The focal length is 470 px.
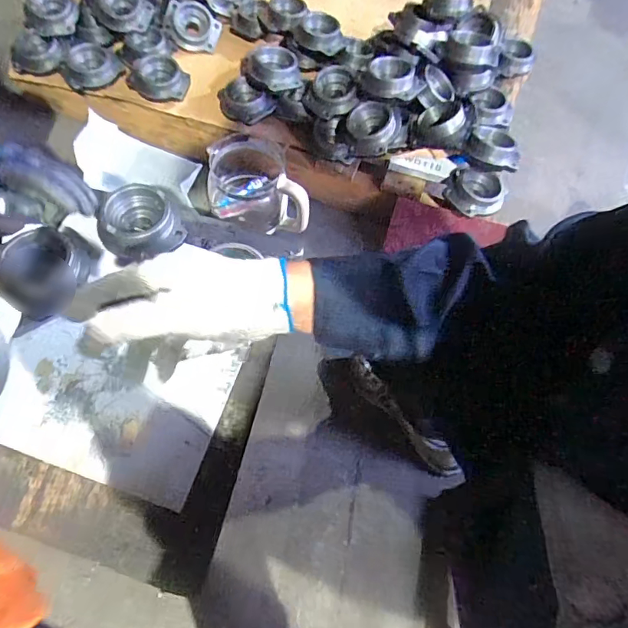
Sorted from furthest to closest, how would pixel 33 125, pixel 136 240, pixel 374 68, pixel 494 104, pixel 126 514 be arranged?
pixel 33 125 → pixel 494 104 → pixel 374 68 → pixel 136 240 → pixel 126 514

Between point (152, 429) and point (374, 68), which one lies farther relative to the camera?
point (374, 68)

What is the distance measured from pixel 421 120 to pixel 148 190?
21.18 inches

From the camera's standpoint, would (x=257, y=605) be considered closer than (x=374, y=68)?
Yes

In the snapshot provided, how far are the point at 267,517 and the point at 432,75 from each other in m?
0.83

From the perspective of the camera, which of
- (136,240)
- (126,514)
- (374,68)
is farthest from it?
(374,68)

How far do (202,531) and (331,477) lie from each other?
1.070 ft

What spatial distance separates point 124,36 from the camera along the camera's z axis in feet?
3.27

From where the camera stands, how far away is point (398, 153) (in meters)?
0.90

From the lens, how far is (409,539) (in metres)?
0.76

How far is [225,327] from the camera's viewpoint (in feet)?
0.98

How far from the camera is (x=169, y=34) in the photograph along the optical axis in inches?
38.48

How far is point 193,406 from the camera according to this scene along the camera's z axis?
0.54m

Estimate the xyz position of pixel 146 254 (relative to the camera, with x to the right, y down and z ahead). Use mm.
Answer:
(-209, -75, 576)

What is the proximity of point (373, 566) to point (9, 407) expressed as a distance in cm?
54.9

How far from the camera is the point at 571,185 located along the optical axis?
1.16m

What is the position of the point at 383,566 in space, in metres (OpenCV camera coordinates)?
(0.102, 0.372, 0.740)

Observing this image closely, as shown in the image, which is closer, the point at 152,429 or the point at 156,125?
the point at 152,429

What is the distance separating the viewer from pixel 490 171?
0.86 metres

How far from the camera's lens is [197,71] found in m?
1.07

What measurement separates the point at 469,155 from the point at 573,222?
570 millimetres

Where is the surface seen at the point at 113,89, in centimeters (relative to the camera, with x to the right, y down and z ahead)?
(-43.2, -48.4, 96.1)

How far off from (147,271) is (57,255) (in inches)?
13.15
